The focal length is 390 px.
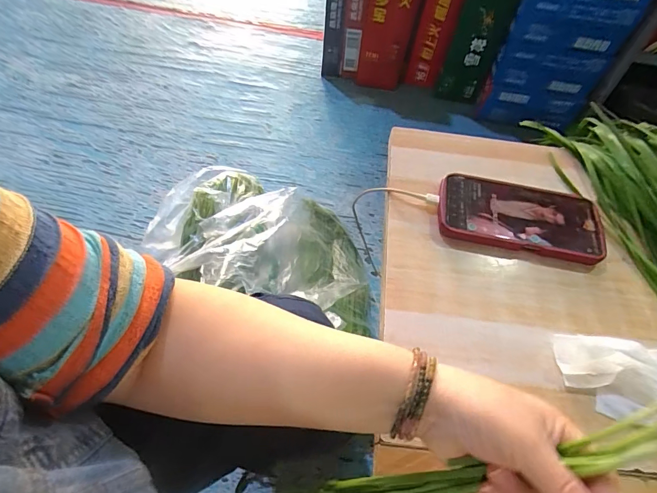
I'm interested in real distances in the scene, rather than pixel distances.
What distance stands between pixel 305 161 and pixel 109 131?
53.3 centimetres

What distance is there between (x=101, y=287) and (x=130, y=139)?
3.169 ft

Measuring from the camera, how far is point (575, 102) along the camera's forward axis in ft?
3.505

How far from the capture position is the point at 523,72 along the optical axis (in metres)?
1.009

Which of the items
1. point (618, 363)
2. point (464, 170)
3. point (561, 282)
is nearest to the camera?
point (618, 363)

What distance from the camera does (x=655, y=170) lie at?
1.408ft

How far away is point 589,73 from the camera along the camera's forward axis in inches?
39.27

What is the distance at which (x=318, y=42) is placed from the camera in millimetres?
1263

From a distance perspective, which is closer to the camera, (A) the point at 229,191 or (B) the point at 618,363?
(B) the point at 618,363

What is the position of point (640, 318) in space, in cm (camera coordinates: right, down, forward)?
(29.1, 6.7, 36.6)

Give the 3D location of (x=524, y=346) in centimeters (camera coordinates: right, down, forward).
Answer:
(17.2, 8.8, 34.4)

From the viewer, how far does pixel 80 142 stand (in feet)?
3.406

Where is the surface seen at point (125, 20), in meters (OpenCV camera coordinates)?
(-0.671, -0.749, 1.296)

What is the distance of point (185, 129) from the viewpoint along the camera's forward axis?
3.581ft

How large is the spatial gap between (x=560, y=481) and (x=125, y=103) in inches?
50.26

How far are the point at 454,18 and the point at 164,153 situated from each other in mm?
830

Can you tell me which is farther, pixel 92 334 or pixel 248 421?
pixel 248 421

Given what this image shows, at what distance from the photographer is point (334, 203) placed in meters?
1.003

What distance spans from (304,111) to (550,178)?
840 mm

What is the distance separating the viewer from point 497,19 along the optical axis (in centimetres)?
95.0

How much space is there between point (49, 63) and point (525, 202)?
138.7 cm

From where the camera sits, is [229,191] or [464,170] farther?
[229,191]

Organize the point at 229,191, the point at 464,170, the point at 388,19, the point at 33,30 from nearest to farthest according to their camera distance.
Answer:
the point at 464,170 → the point at 229,191 → the point at 388,19 → the point at 33,30
